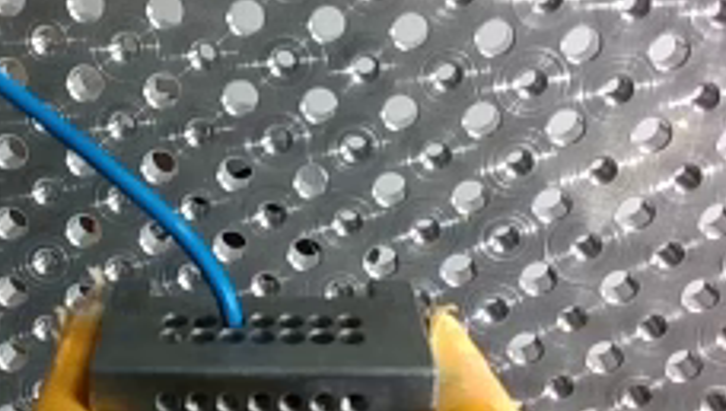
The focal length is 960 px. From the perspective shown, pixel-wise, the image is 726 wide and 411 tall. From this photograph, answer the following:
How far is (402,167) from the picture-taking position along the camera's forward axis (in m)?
0.246

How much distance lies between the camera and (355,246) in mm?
252

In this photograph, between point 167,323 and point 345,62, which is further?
point 345,62

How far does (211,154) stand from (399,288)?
0.117 m

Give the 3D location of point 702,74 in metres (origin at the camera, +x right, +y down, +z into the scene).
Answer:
(0.079, -0.031, 0.240)

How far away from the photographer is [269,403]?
0.401 ft

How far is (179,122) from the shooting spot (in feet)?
0.792

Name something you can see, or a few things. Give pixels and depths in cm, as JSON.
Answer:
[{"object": "dark grey connector block", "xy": [262, 358], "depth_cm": 12.2}]

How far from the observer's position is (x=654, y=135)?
24.4 centimetres

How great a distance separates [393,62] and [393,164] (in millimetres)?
26

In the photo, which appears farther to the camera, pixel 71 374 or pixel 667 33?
pixel 667 33

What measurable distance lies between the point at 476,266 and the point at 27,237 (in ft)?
0.393

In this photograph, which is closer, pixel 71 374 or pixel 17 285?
pixel 71 374

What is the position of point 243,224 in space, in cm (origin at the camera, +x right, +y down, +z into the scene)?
(-3.1, 0.5, 25.0)

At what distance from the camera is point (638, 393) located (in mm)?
265

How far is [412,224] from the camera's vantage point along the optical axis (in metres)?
0.251

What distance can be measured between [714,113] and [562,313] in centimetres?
6.2

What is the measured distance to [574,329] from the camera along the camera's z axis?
10.23 inches
